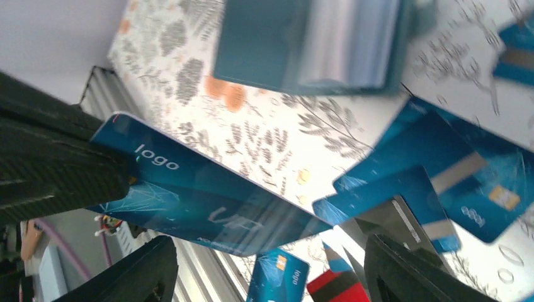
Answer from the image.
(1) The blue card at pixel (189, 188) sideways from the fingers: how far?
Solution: 2.6cm to the left
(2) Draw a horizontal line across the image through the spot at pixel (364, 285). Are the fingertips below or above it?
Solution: above
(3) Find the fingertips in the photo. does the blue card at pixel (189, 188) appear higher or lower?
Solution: higher
